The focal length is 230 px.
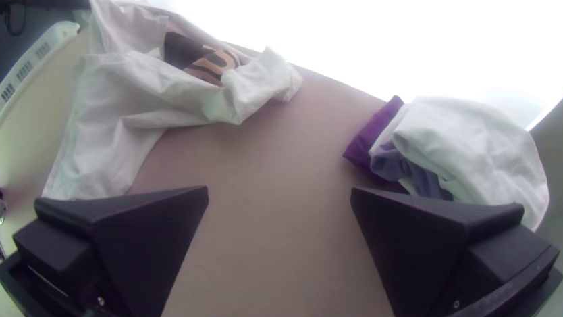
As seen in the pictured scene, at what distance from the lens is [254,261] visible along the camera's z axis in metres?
0.296

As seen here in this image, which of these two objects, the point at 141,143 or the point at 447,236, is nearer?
the point at 447,236

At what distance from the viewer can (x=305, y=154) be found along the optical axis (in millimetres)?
378

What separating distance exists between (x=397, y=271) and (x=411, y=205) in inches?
1.06

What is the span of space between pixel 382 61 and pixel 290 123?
0.362 meters

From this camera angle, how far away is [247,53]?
47.2 centimetres

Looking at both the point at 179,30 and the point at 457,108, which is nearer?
the point at 457,108

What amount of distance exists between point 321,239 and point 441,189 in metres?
0.177

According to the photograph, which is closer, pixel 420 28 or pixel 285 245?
pixel 285 245

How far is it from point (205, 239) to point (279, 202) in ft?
0.393

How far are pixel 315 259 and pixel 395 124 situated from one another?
23.0cm

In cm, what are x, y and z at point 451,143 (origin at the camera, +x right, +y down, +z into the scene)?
(18.8, -1.1, 20.7)

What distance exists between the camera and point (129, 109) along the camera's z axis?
304mm

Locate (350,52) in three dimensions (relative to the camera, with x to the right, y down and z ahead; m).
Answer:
(0.178, -0.269, 0.534)

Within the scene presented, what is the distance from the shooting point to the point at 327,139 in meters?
0.395

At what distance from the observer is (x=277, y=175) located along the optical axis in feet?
1.170

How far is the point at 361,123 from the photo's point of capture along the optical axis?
42.0 centimetres

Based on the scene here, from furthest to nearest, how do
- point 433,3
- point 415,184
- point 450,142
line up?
point 433,3 > point 415,184 > point 450,142

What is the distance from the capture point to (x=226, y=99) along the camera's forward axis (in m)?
0.340

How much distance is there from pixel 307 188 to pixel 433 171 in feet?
0.610

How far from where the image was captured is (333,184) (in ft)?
1.180

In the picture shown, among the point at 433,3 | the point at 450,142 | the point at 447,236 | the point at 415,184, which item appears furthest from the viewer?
the point at 433,3

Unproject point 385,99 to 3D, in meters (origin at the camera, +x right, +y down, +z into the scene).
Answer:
(0.241, -0.132, 0.483)
